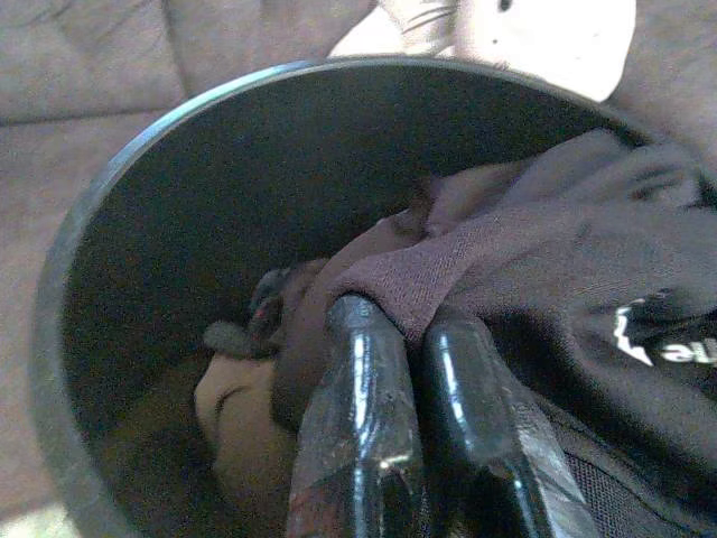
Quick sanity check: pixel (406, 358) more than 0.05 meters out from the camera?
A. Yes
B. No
A
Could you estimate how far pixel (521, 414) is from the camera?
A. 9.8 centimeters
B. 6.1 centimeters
B
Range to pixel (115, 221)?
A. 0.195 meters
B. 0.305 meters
A
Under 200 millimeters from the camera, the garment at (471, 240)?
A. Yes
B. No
A
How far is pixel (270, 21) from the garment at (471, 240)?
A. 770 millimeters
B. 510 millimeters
A
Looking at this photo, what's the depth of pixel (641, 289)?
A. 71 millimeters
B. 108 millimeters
B
